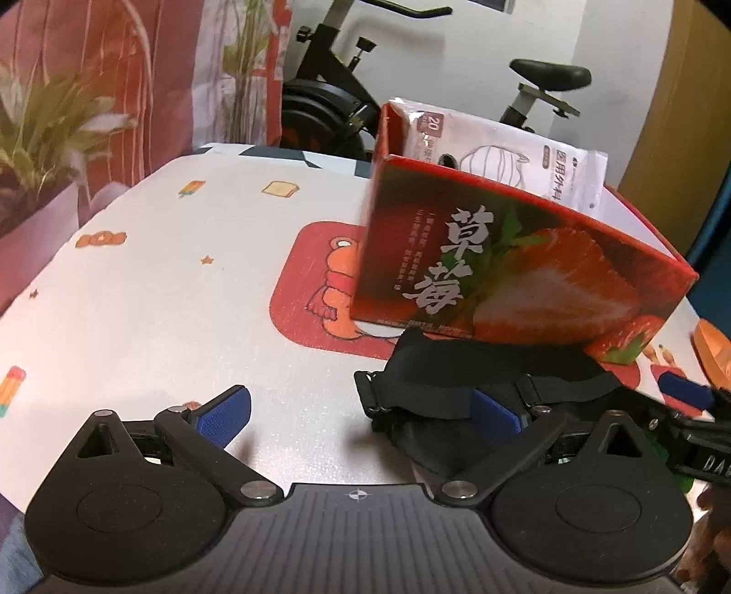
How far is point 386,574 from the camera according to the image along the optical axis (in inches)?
1.51

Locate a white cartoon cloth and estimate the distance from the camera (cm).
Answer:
(161, 274), 25.4 cm

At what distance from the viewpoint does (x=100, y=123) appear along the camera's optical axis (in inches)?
9.76

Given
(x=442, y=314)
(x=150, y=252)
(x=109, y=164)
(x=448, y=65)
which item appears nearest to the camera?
(x=442, y=314)

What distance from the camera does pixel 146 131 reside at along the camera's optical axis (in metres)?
0.339

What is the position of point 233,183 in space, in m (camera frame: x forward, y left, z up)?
(0.394, 0.160, 0.158)

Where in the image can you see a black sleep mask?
(483, 379)

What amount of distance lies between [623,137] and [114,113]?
1030 millimetres

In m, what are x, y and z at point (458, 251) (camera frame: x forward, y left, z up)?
(0.206, -0.061, 0.035)

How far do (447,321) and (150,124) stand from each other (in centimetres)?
43.4

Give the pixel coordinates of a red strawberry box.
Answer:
(502, 274)

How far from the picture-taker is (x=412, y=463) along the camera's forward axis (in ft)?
0.588

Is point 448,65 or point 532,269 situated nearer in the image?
point 532,269

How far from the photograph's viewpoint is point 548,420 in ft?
0.271

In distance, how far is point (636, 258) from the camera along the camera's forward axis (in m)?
0.190

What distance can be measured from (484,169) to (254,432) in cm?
33.2

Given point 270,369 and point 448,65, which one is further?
point 448,65

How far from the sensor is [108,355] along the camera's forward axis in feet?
0.615

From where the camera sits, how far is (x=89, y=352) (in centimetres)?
18.4

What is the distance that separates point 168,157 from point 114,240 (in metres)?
0.216
